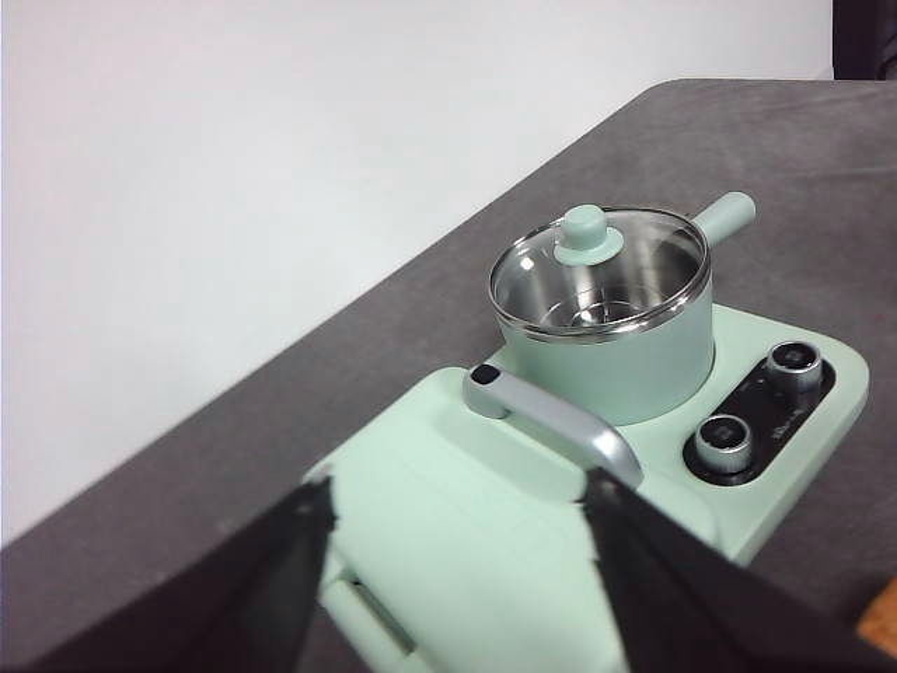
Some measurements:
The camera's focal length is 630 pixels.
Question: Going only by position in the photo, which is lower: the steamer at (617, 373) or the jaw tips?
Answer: The jaw tips

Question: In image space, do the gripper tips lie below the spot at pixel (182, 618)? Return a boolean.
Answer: False

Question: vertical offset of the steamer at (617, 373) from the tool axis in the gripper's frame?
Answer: Down: 10.0 centimetres

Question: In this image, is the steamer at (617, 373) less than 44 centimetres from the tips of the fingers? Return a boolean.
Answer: True

